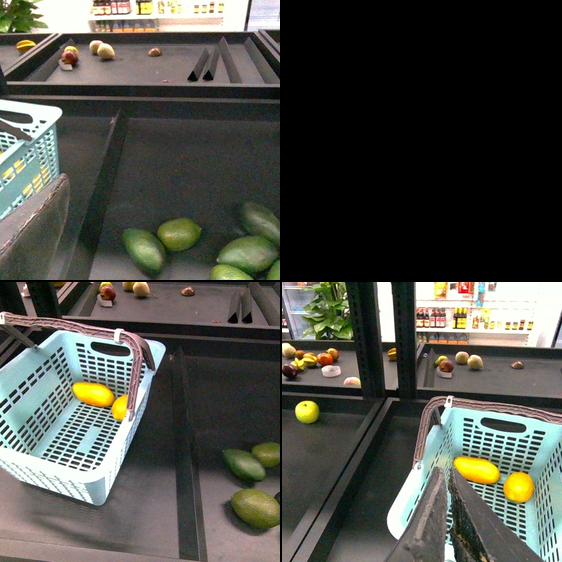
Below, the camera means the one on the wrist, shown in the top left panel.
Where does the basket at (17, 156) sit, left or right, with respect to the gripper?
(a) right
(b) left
b
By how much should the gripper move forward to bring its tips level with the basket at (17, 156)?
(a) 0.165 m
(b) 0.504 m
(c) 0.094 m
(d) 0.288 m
d
